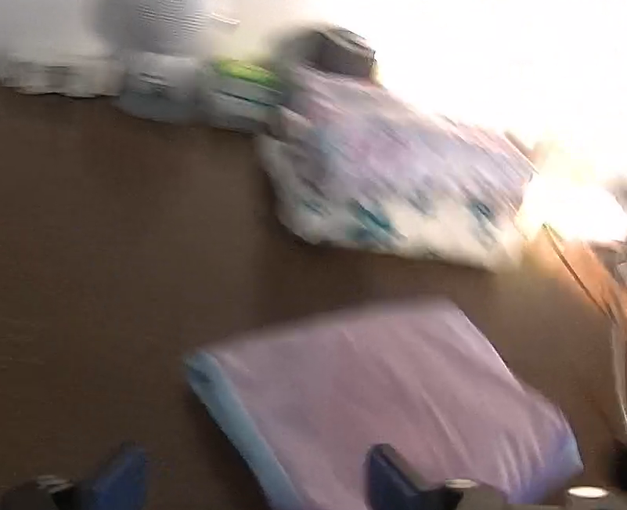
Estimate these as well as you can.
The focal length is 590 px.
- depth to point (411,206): 37.0 centimeters
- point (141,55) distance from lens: 48.3 centimeters
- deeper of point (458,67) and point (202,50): Point (458,67)
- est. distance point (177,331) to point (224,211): 12.1 centimeters
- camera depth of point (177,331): 26.9 centimeters
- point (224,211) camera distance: 37.2 centimeters
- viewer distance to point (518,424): 25.0 centimeters
